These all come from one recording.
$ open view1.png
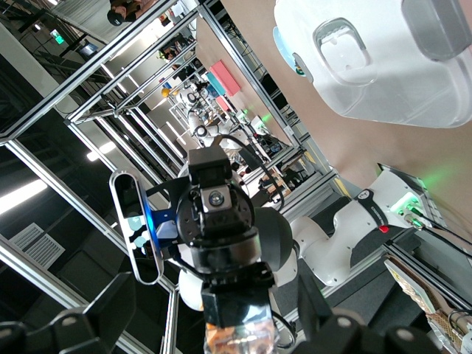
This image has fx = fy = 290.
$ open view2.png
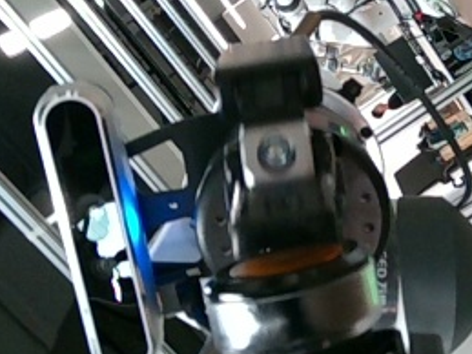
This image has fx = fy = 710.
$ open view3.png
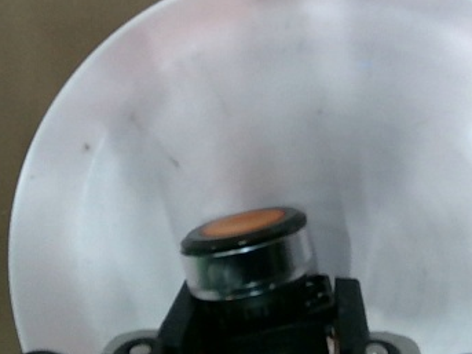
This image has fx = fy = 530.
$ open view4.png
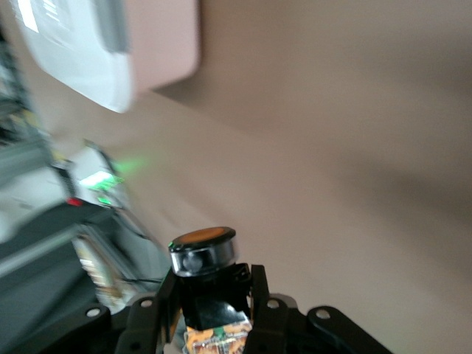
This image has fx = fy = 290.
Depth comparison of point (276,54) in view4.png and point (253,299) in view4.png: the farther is point (276,54) in view4.png.
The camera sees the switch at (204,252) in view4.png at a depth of 135 millimetres.
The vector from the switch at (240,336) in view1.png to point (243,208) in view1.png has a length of 124 millimetres.
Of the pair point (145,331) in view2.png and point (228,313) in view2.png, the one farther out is point (145,331) in view2.png.
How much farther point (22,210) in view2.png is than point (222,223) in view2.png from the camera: 1513 millimetres.
